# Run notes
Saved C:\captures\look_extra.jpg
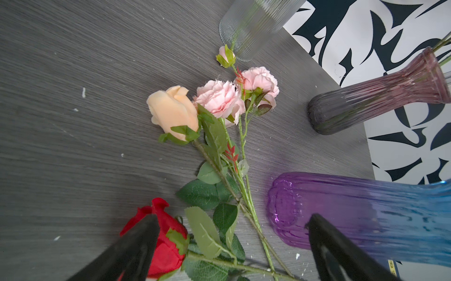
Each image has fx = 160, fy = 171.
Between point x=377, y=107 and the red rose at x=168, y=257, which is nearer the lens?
red rose at x=168, y=257

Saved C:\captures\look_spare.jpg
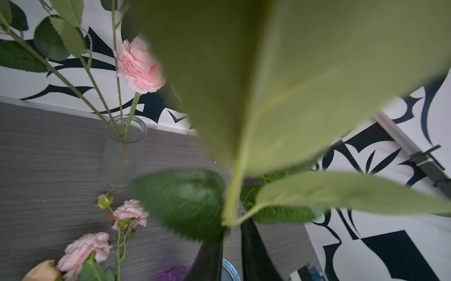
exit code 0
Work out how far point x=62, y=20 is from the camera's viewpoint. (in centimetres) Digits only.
17.6

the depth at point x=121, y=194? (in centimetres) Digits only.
41.0

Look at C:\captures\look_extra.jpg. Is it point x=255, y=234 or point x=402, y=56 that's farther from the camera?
point x=402, y=56

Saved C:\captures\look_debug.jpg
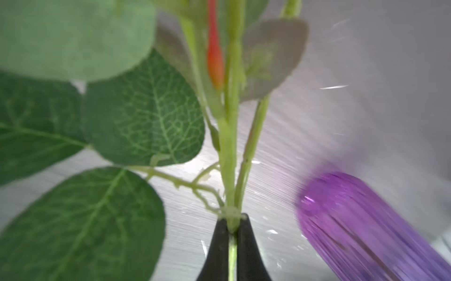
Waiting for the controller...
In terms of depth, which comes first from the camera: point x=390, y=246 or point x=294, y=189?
point x=390, y=246

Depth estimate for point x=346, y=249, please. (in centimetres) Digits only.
17.1

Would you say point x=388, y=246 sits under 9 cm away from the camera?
no

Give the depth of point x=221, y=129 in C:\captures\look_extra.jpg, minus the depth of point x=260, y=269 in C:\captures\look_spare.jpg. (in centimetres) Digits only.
12.3

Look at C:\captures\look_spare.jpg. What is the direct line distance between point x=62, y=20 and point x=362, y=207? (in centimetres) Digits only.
31.4

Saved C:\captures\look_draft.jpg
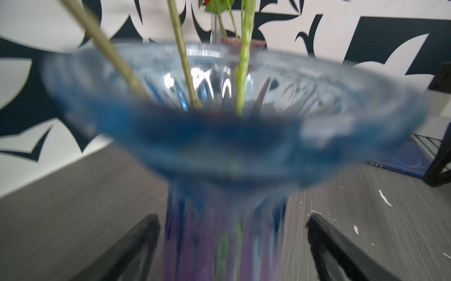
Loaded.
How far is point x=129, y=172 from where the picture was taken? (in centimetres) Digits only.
29.8

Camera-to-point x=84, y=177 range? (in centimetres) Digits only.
28.1

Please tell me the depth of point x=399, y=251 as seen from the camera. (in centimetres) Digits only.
22.0

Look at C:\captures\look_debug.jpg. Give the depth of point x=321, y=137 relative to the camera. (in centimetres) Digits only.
20.3

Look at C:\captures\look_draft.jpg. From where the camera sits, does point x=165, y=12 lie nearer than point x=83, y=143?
no

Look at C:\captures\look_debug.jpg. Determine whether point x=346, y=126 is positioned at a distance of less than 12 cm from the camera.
no

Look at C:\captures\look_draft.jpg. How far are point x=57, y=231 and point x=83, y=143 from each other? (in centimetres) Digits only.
20.1

